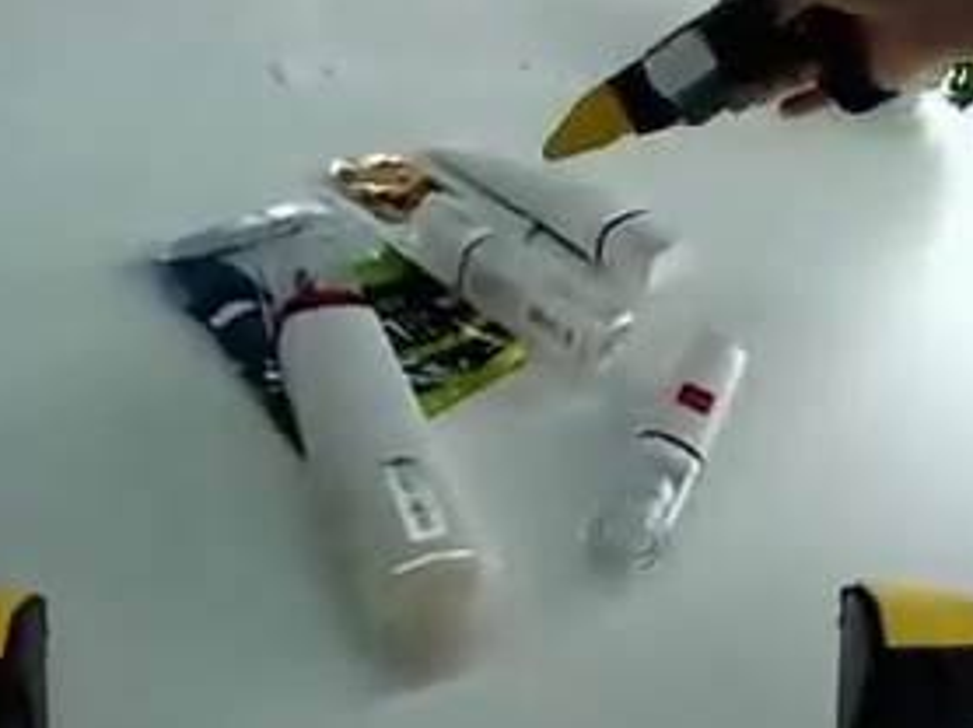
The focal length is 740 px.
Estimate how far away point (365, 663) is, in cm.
20.1
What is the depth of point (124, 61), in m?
0.560
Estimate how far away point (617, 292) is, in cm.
39.4
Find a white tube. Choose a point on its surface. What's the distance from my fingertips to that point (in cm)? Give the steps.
Where the fingertips would meet: pixel (432, 548), depth: about 12.4 cm
White tube: pixel (411, 561), depth: about 19.6 cm
Forward = object depth - fingertip depth = 19.6 - 12.4 = 7.2 cm
Right of the fingertips: about -0.7 cm
Down from the fingertips: about 3.4 cm
Straight-line distance = sqrt(forward^2 + right^2 + down^2) = sqrt(7.2^2 + (-0.7)^2 + 3.4^2) = 8.0 cm
